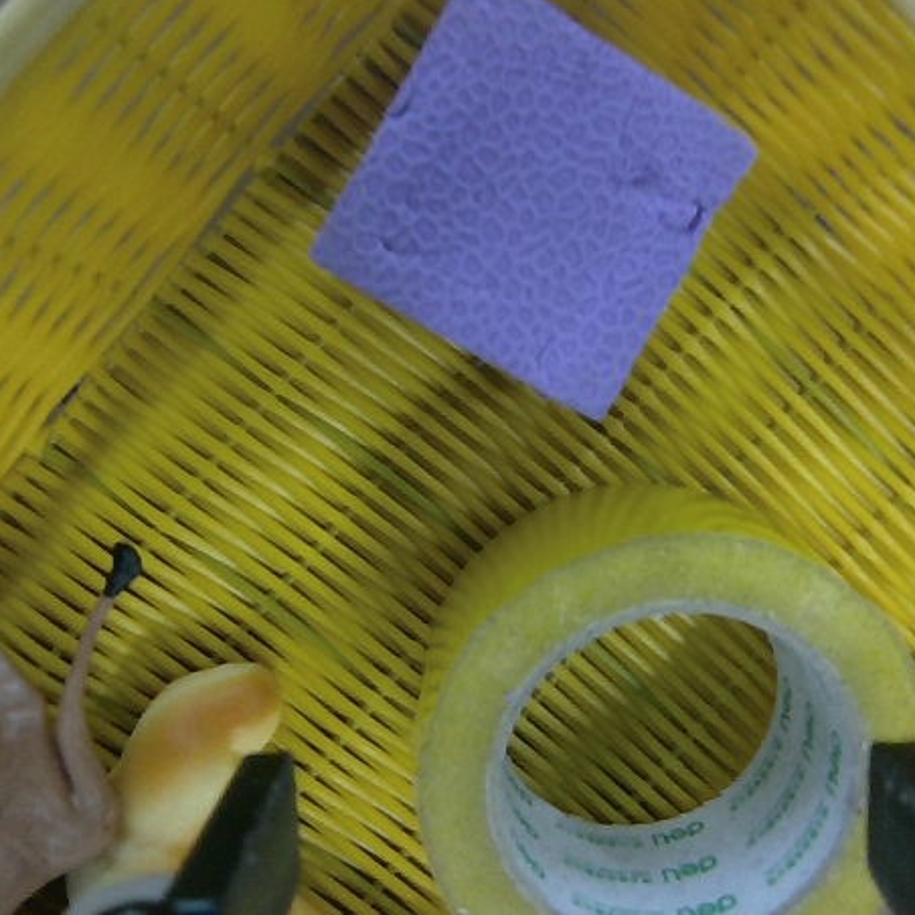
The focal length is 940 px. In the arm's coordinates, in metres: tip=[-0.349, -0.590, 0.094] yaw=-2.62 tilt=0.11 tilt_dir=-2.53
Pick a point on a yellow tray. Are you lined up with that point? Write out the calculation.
Yellow tray: at (895, 359)
Where the gripper would land: (545, 694)
Gap right in the picture ≈ 0.101 m
Gap up in the picture ≈ 0.066 m
Picture right, in the arm's axes = (cos(yaw), sin(yaw)) = (cos(-2.62), sin(-2.62)) = (-0.867, -0.498)
Picture up, in the arm's axes = (-sin(yaw), cos(yaw)) = (0.498, -0.867)
Move = gap right × picture right + gap up × picture up = 0.101 × (-0.867, -0.498) + 0.066 × (0.498, -0.867) = (-0.055, -0.108) m
Goal = tip + move = (-0.349, -0.590) + (-0.055, -0.108) = (-0.404, -0.698) m
Distance to move = √((-0.055)² + (-0.108)²) = 0.121 m
Lined up (within 0.02 m)? 0.121 ≥ 0.02, so no
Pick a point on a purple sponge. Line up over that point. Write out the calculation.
Purple sponge: at (539, 185)
Where the gripper would land: (545, 694)
Gap right in the picture ≈ -0.002 m
Gap up in the picture ≈ 0.100 m
Picture right, in the arm's axes = (cos(yaw), sin(yaw)) = (cos(-2.62), sin(-2.62)) = (-0.867, -0.498)
Picture up, in the arm's axes = (-sin(yaw), cos(yaw)) = (0.498, -0.867)
Move = gap right × picture right + gap up × picture up = -0.002 × (-0.867, -0.498) + 0.100 × (0.498, -0.867) = (0.052, -0.086) m
Goal = tip + move = (-0.349, -0.590) + (0.052, -0.086) = (-0.297, -0.676) m
Distance to move = √(0.052² + (-0.086)²) = 0.100 m
Lined up before the move (within 0.02 m)? 0.100 ≥ 0.02, so no
